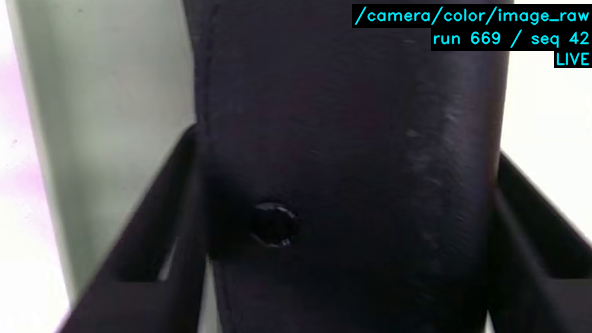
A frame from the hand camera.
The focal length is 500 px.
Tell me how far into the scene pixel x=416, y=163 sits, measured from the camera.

Approximately 8.6 cm.

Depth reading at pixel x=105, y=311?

Approximately 7.7 cm.

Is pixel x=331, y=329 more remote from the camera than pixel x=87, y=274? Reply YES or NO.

NO.

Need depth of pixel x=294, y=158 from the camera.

Approximately 9.1 cm.

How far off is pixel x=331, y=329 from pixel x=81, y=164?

Approximately 8.1 cm.

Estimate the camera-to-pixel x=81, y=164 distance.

Approximately 13.4 cm.

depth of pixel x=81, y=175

Approximately 13.5 cm.

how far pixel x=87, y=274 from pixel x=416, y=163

Approximately 10.5 cm.

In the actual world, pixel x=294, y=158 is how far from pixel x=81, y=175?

Approximately 7.4 cm.

